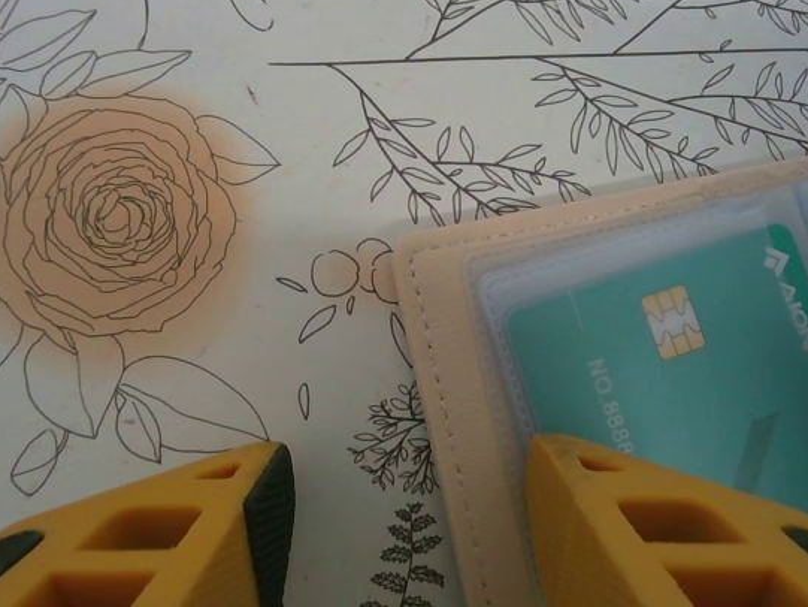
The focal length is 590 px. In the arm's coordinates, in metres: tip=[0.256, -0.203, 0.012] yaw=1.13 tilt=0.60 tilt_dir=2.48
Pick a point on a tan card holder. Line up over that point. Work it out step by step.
Tan card holder: at (441, 338)
Going straight down, the gripper lands at: (403, 459)
Gap right in the picture ≈ 0.007 m
Gap up in the picture ≈ 0.020 m
Picture right, in the arm's axes = (cos(yaw), sin(yaw)) = (cos(1.13), sin(1.13)) = (0.427, 0.904)
Picture up, in the arm's axes = (-sin(yaw), cos(yaw)) = (-0.904, 0.427)
Move = gap right × picture right + gap up × picture up = 0.007 × (0.427, 0.904) + 0.020 × (-0.904, 0.427) = (-0.015, 0.015) m
Target = tip + move = (0.256, -0.203) + (-0.015, 0.015) = (0.241, -0.188) m
Length of the move = √((-0.015)² + 0.015²) = 0.021 m
Already lined up (within 0.02 m)? 0.021 ≥ 0.02, so no
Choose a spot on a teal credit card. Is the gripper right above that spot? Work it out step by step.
Teal credit card: at (672, 353)
Going straight down, the gripper lands at: (403, 459)
Gap right in the picture ≈ 0.046 m
Gap up in the picture ≈ 0.016 m
Picture right, in the arm's axes = (cos(yaw), sin(yaw)) = (cos(1.13), sin(1.13)) = (0.427, 0.904)
Picture up, in the arm's axes = (-sin(yaw), cos(yaw)) = (-0.904, 0.427)
Move = gap right × picture right + gap up × picture up = 0.046 × (0.427, 0.904) + 0.016 × (-0.904, 0.427) = (0.005, 0.048) m
Target = tip + move = (0.256, -0.203) + (0.005, 0.048) = (0.261, -0.155) m
Length of the move = √(0.005² + 0.048²) = 0.048 m
Lined up (within 0.02 m)? 0.048 ≥ 0.02, so no
